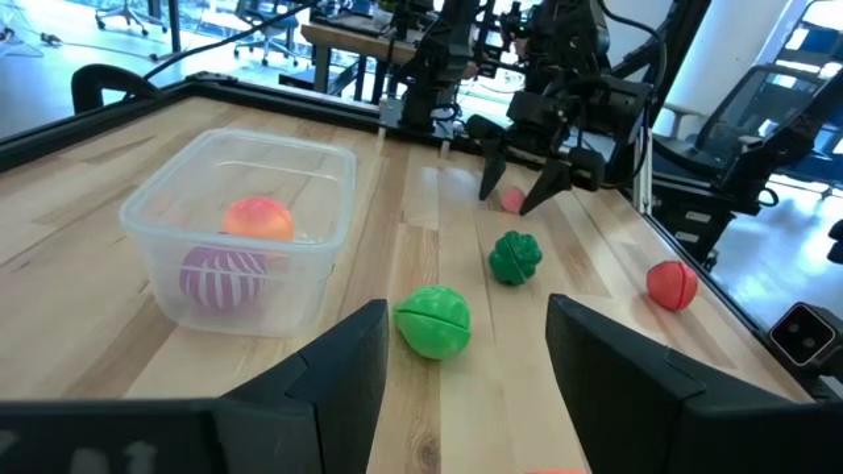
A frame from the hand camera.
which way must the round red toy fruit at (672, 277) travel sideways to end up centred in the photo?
Left.
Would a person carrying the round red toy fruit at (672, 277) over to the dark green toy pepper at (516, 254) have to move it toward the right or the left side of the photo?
Left.
